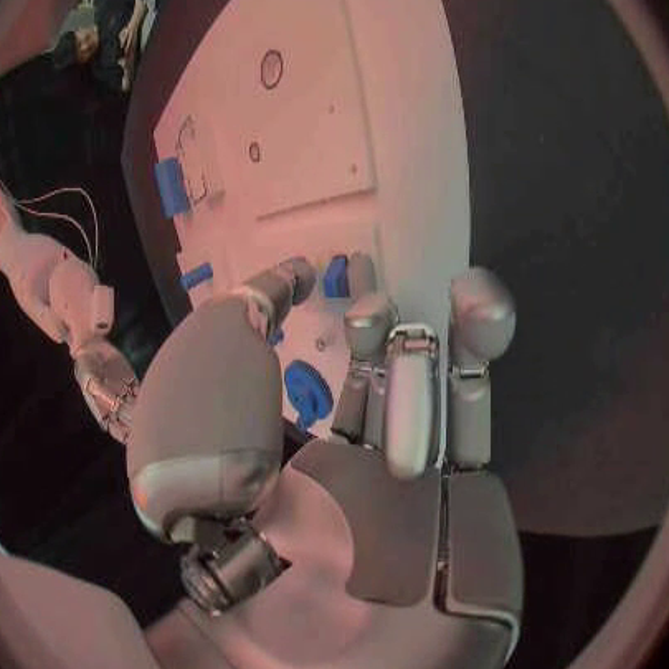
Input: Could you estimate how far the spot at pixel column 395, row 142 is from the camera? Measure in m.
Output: about 0.101 m
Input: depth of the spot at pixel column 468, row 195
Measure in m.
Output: about 0.096 m
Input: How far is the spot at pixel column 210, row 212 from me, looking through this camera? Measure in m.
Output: about 0.212 m
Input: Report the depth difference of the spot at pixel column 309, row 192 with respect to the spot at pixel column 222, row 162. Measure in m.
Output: about -0.035 m
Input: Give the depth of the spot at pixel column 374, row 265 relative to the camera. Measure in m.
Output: about 0.135 m
